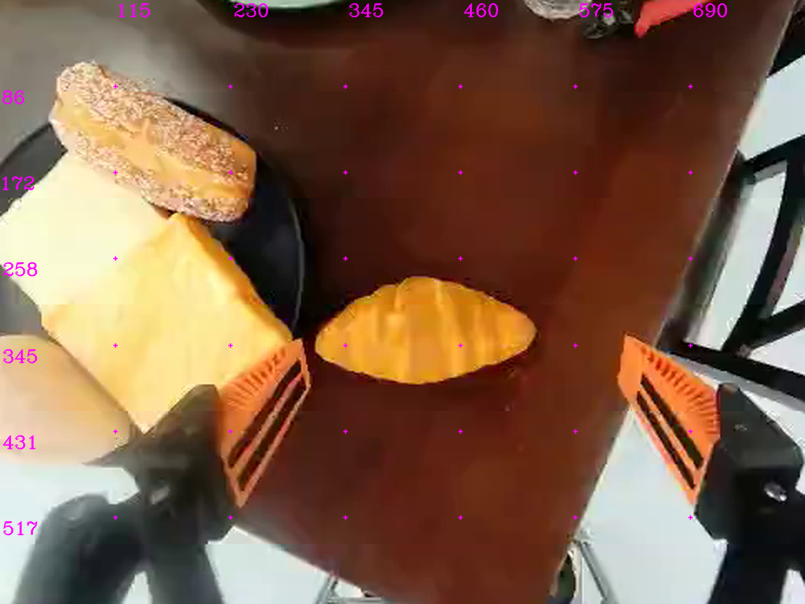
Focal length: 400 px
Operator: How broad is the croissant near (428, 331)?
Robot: approx. 65 millimeters
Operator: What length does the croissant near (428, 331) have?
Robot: approx. 141 millimeters
